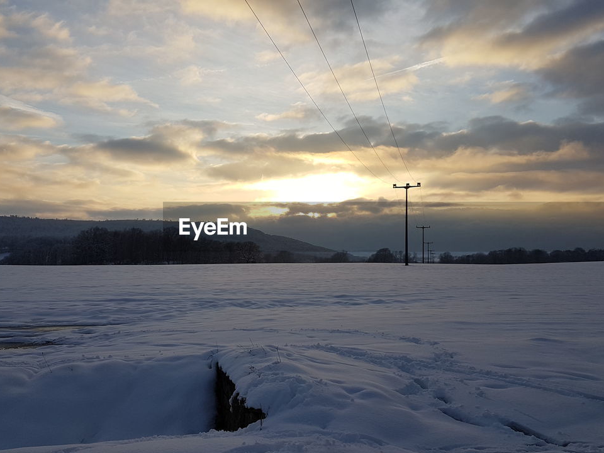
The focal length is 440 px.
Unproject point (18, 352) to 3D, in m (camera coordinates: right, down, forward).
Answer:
(-4.74, 2.11, 7.09)

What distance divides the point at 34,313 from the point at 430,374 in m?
10.3

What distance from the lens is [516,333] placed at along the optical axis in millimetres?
7862

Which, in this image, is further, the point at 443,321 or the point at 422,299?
the point at 422,299

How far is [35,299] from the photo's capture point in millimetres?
13513

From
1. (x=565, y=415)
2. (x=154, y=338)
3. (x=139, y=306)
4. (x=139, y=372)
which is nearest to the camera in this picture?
(x=565, y=415)

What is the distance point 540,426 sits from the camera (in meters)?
3.85

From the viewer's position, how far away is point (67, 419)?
5.05 m

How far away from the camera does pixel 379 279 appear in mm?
22861

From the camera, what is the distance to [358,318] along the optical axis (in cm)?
1030

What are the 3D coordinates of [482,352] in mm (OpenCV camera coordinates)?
(2584, 1805, 6361)

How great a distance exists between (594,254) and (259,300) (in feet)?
249

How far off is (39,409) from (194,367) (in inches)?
74.6

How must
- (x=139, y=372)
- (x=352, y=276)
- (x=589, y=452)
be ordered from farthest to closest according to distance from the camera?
(x=352, y=276) > (x=139, y=372) > (x=589, y=452)

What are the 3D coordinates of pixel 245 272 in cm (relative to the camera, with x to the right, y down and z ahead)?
(-386, 314, 2920)

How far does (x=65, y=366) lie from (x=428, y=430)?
189 inches

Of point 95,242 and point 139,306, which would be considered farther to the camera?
point 95,242

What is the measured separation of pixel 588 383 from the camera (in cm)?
484

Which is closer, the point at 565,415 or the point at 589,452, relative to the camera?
the point at 589,452

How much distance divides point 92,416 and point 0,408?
1058mm

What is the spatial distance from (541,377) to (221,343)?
461cm

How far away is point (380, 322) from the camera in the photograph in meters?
9.49

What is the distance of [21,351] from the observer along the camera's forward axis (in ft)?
23.5
